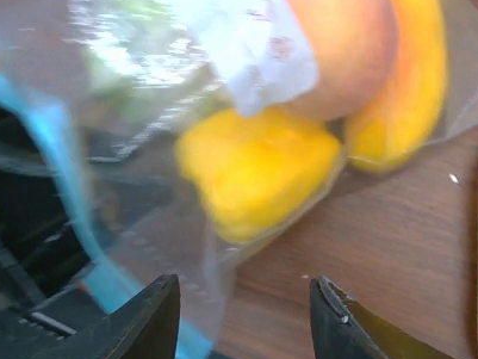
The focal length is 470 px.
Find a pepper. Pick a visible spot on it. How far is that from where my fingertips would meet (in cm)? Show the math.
Where the fingertips would meet: pixel (242, 285), depth ≈ 14.9 cm
Pepper: pixel (255, 168), depth ≈ 24.2 cm
Ahead = object depth - fingertip depth = 24.2 - 14.9 = 9.3 cm
Right of the fingertips ≈ 0.6 cm
Down from the fingertips ≈ -4.9 cm
Straight-line distance = √(ahead² + right² + down²) = √(9.3² + 0.6² + (-4.9)²) = 10.5 cm
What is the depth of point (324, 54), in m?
0.204
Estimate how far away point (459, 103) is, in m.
0.291
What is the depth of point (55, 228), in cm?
19.0
